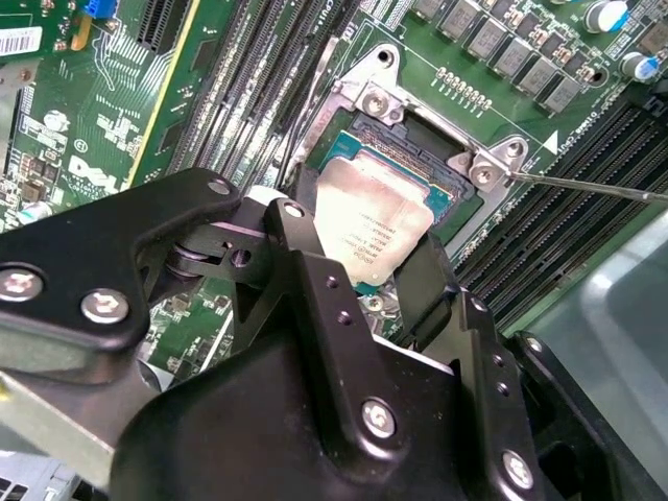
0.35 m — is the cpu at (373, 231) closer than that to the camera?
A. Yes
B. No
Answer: A
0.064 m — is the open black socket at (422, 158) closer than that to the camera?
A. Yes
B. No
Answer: B
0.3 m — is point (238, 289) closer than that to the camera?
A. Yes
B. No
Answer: A
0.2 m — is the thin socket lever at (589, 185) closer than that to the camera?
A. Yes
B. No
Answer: A
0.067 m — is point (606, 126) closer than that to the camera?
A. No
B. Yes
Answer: A
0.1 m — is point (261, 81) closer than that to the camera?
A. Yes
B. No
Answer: B
